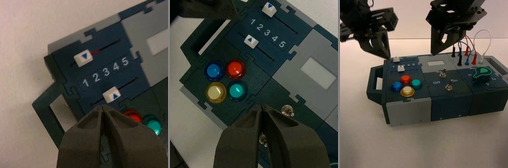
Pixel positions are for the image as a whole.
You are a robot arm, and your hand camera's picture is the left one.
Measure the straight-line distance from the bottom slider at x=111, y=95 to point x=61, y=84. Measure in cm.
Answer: 6.1 centimetres
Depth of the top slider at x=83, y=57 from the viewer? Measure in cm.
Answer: 16.8 centimetres
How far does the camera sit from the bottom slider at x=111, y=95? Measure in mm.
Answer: 178 millimetres
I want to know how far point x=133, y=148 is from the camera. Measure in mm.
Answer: 69 millimetres
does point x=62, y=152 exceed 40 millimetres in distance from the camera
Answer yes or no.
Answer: yes
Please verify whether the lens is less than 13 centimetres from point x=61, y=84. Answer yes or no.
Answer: no
